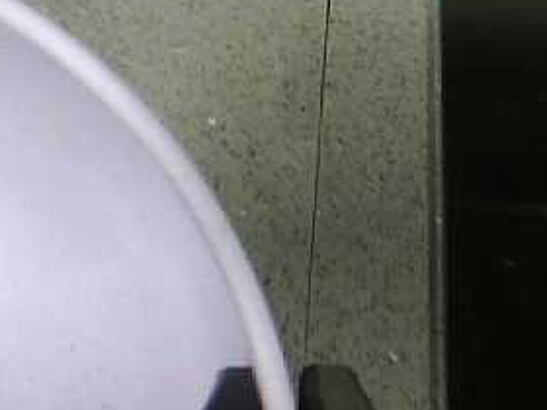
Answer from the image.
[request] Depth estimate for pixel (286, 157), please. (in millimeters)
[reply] 459
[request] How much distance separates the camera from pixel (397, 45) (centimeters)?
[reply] 49.9
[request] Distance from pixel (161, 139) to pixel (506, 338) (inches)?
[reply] 12.5
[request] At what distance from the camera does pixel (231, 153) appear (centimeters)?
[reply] 46.1
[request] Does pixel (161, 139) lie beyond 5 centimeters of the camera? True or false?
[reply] True
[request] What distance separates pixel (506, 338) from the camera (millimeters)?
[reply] 408
